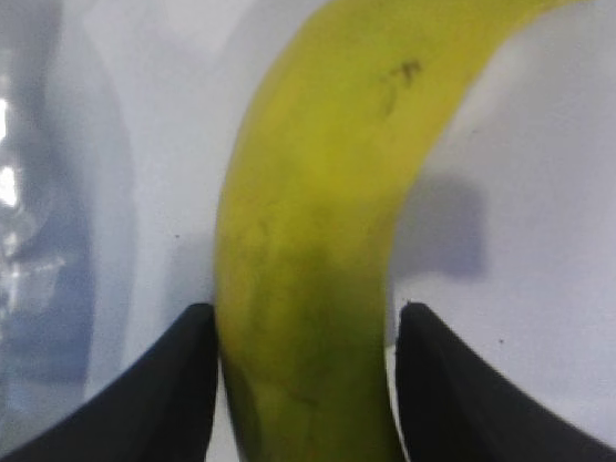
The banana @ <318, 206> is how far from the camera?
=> Approximately 90 millimetres
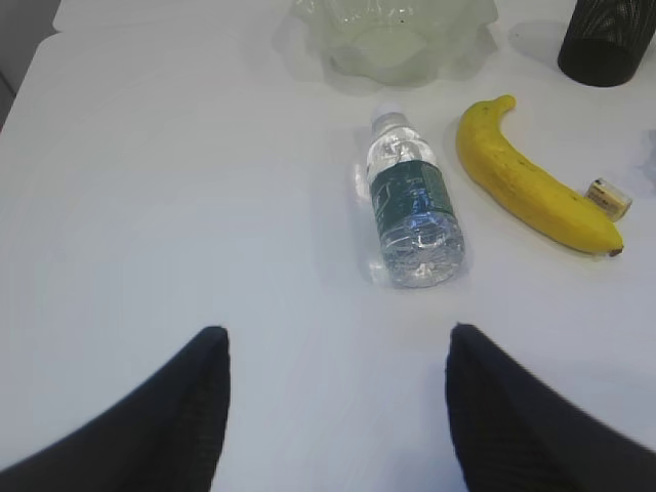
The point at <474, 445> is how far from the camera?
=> Approximately 102 millimetres
